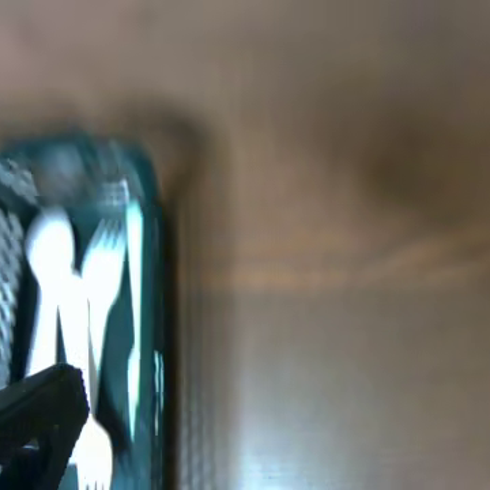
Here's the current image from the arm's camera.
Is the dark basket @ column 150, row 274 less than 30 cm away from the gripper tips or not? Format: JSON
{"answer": true}

